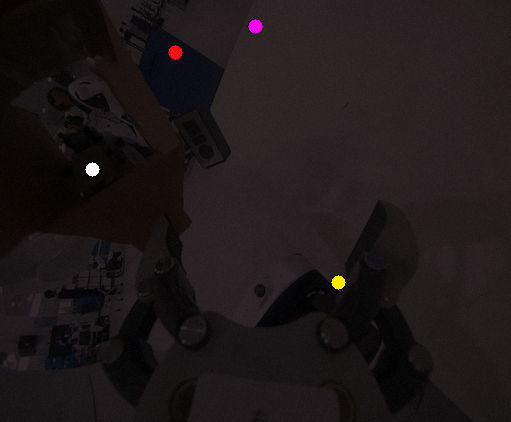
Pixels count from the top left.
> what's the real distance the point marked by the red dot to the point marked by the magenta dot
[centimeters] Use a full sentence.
The straight-line distance between the point marked by the red dot and the point marked by the magenta dot is 88.9 cm.
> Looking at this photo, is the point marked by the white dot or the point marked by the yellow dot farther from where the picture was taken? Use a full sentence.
From the camera's viewpoint, the farther of the point marked by the white dot and the point marked by the yellow dot is the point marked by the yellow dot.
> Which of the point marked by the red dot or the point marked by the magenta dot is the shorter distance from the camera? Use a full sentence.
Checking the point marked by the red dot against the point marked by the magenta dot, the one with less depth is the point marked by the magenta dot.
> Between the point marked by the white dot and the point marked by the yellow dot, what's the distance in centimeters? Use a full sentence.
Measured in 3D, the distance from the point marked by the white dot to the point marked by the yellow dot is 25.2 cm.
